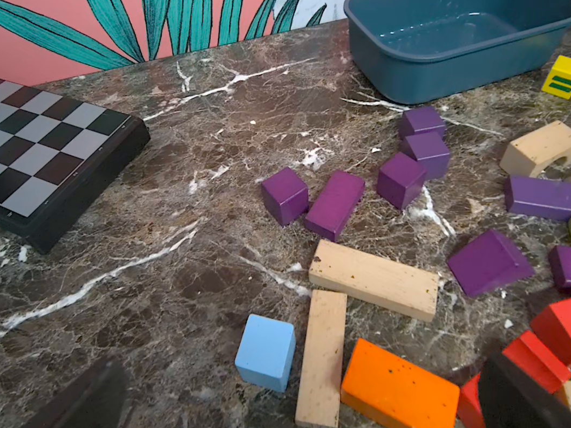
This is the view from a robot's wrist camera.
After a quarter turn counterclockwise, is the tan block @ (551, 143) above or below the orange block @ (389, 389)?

above

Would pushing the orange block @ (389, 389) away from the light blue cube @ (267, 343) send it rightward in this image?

yes

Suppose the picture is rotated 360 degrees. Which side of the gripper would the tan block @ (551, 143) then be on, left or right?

right

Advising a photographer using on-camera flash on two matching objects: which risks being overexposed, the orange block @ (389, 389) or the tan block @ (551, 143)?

the orange block

